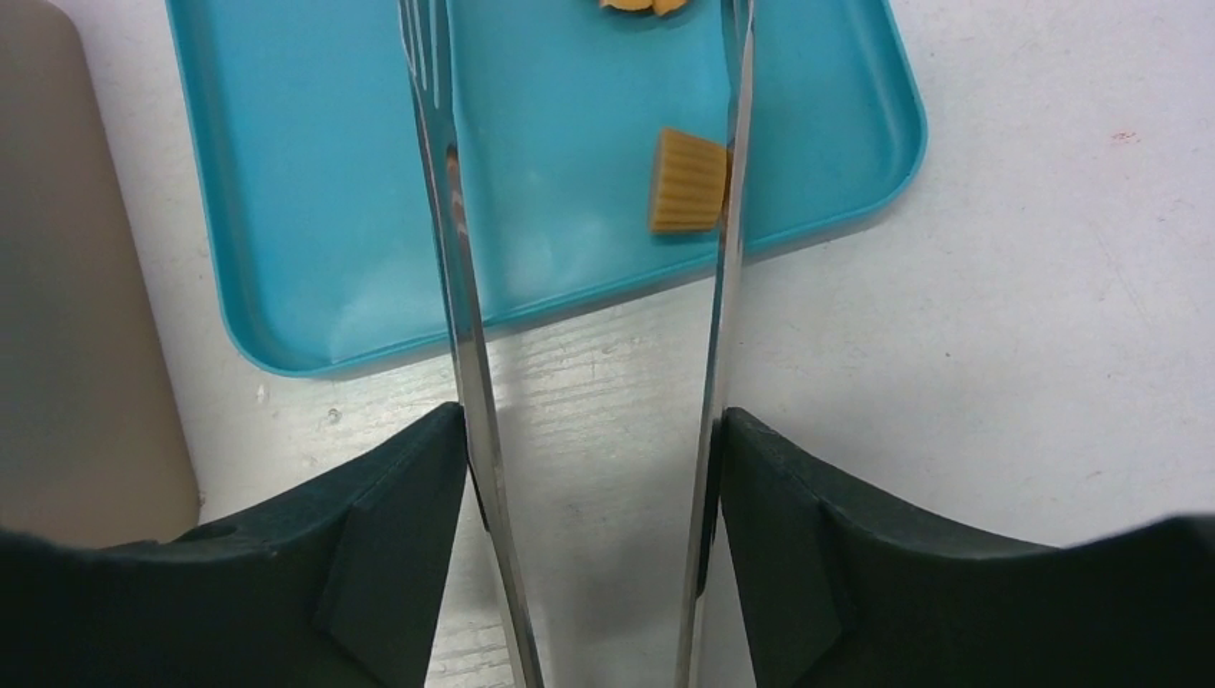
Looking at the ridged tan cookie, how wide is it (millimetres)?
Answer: 19 mm
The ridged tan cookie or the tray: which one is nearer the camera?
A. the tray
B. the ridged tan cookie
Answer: B
